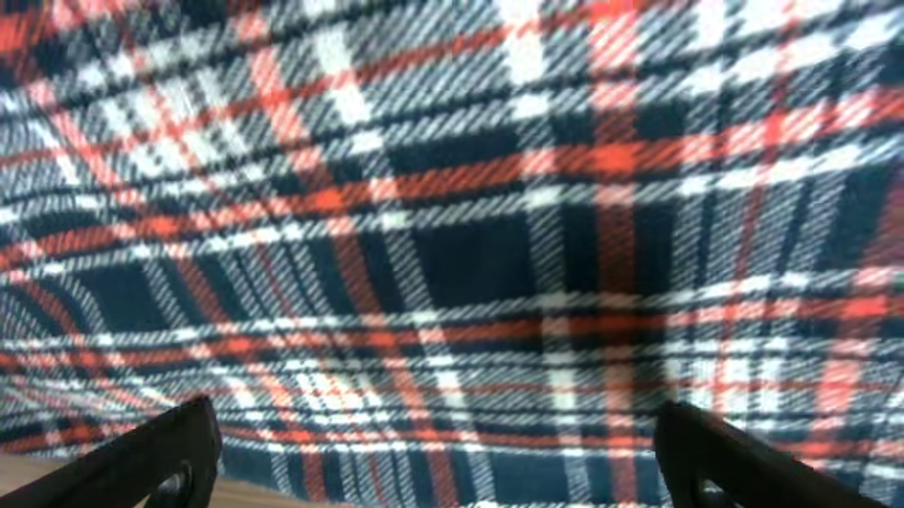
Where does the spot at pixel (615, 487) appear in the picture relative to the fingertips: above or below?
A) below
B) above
A)
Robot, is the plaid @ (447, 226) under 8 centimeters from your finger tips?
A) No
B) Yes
B)
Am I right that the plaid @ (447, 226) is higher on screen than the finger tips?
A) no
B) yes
B)
